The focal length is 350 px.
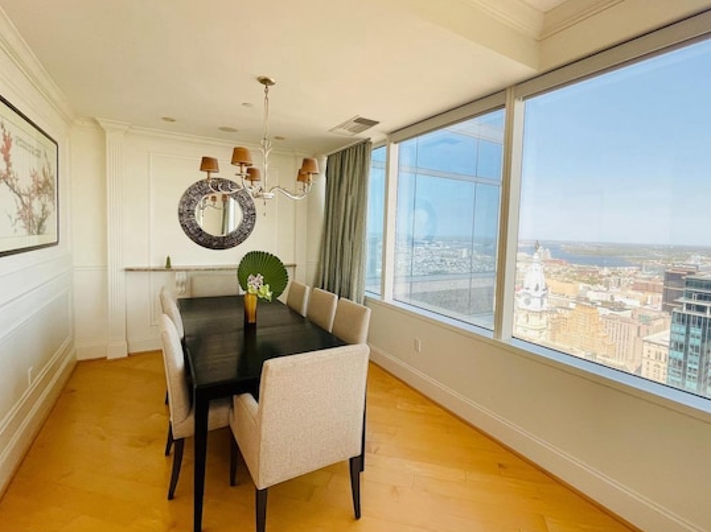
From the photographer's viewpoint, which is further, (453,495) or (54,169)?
(54,169)

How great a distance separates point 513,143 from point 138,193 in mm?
3845

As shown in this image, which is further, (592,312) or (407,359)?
(407,359)

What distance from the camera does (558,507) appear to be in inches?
75.9

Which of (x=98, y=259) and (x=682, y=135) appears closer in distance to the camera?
(x=682, y=135)

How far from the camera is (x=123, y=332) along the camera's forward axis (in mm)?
3935

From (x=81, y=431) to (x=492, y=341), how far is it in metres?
2.99

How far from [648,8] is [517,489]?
8.76ft

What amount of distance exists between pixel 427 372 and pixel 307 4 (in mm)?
2819

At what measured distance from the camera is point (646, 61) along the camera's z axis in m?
1.73

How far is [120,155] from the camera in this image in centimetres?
370

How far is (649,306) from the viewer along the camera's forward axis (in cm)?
181

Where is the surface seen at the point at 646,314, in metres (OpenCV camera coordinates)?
(1.58, 0.26, 1.83)

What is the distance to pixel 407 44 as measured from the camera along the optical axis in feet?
6.02

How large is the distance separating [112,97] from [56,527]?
288 cm

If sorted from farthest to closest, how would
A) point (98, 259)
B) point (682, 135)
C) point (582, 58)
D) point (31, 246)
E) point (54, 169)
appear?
1. point (98, 259)
2. point (54, 169)
3. point (31, 246)
4. point (582, 58)
5. point (682, 135)

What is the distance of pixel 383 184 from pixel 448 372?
6.94 ft

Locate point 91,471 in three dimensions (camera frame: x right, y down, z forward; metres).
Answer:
(-1.55, 1.21, 2.15)

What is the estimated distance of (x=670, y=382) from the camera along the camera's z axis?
5.71 feet

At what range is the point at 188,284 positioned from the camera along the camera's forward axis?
3893mm

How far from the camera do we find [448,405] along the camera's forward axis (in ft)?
9.47

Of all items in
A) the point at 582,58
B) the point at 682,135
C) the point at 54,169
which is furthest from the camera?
the point at 54,169

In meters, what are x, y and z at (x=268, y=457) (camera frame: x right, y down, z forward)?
(-0.37, 0.83, 1.55)
